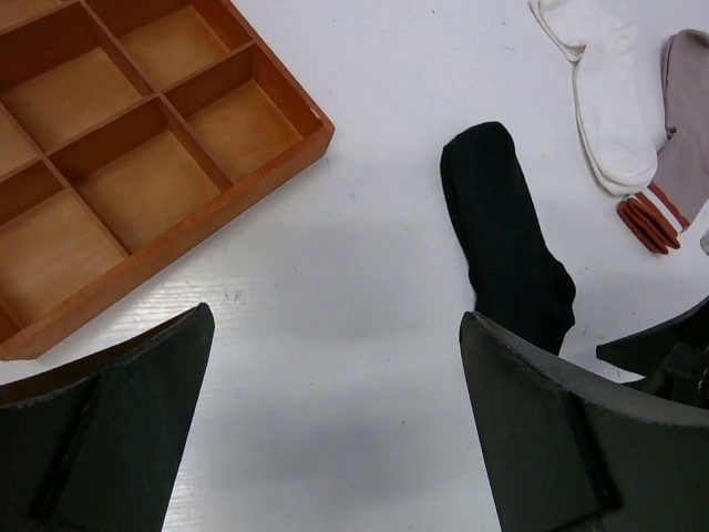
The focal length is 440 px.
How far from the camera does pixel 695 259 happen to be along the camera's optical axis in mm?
460

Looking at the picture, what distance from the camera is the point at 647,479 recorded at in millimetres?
56

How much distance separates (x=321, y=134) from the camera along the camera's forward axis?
32.1 cm

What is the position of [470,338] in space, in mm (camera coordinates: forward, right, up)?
(139, 38, -22)

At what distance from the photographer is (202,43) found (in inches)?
14.07

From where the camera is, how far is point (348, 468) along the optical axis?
0.327 metres

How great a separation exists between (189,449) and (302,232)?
180 mm

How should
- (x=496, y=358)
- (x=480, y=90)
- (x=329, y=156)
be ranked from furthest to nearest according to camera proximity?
(x=480, y=90) > (x=329, y=156) > (x=496, y=358)

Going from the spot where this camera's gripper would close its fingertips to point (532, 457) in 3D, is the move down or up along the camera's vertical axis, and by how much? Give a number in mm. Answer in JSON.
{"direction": "down", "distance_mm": 22}

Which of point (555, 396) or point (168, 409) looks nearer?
point (555, 396)

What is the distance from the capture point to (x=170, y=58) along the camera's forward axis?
0.348 metres

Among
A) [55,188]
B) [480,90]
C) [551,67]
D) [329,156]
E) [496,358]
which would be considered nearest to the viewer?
[496,358]

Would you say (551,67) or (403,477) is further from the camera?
(551,67)

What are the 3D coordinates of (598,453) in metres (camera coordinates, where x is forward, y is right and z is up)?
(0.066, 0.038, -0.028)

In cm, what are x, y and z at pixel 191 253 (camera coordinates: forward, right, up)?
(32.6, -12.2, 1.2)

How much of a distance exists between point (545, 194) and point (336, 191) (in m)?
0.212

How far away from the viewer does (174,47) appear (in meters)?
0.350

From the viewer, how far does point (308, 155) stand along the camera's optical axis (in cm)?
33.6

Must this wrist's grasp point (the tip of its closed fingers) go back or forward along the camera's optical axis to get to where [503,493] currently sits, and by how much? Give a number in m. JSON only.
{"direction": "back", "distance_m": 0.042}

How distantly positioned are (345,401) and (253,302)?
4.12 inches

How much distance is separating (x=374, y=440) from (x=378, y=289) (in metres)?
0.119

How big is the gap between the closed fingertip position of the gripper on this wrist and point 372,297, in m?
0.209

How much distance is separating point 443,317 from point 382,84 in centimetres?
21.9

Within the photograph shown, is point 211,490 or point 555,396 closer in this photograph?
point 555,396

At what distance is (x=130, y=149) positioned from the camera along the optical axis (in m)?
0.323

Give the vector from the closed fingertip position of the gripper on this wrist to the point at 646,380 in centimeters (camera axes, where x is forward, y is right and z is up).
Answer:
(8.5, 16.6, -4.3)

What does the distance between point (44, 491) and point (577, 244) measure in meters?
0.449
